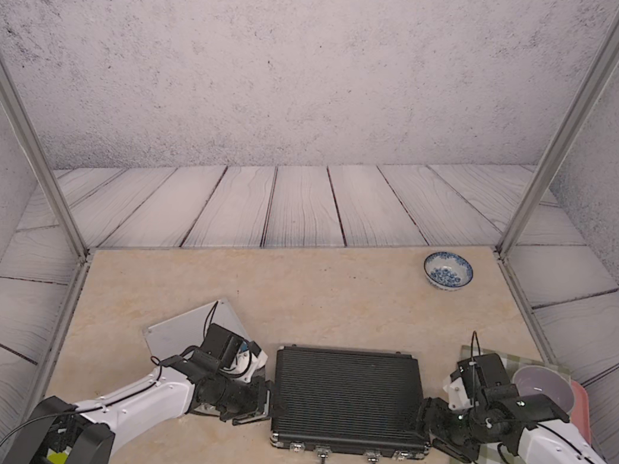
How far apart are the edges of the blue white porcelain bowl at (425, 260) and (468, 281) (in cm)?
12.0
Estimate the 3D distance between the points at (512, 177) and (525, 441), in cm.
75.8
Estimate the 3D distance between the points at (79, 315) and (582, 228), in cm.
117.5
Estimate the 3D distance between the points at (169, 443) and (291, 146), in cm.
70.1
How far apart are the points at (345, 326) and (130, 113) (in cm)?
68.3
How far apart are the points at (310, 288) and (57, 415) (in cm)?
77.0
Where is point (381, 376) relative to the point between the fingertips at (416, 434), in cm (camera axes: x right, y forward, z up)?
-4.1, 9.3, 8.7
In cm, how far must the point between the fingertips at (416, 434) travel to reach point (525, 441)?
28.5
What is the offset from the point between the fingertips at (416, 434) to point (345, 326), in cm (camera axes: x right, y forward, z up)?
-9.1, 24.5, 17.6
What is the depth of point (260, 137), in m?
1.024
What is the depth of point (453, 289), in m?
1.104
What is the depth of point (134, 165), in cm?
107.8
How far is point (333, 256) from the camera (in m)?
1.232
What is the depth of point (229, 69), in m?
0.906
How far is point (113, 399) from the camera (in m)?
0.534
